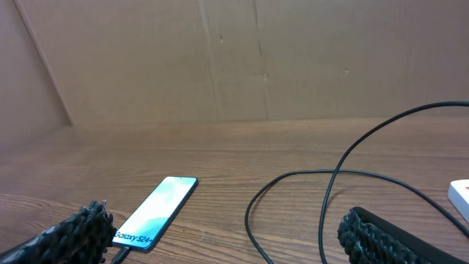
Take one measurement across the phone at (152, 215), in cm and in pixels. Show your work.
Actual span ≈ 15.3 cm
Edges: (129, 247), (182, 176)
Apparent span = √((182 - 129)² + (247 - 176)²) = 89 px
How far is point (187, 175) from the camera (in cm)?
47.7
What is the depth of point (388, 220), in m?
0.30
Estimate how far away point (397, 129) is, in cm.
49.0
